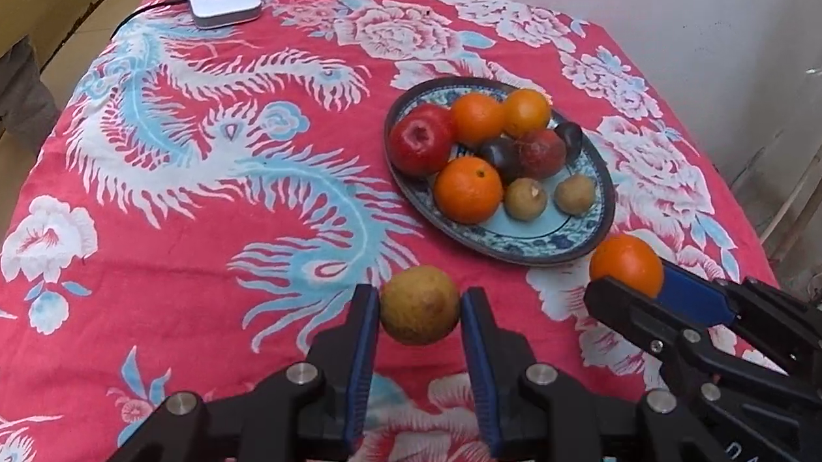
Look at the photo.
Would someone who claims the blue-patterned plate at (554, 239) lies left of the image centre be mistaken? yes
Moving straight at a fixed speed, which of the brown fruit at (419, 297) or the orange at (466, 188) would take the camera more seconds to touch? the orange
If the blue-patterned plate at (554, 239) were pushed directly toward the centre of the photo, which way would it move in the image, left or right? left
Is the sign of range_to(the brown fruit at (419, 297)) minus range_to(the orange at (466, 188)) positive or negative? negative
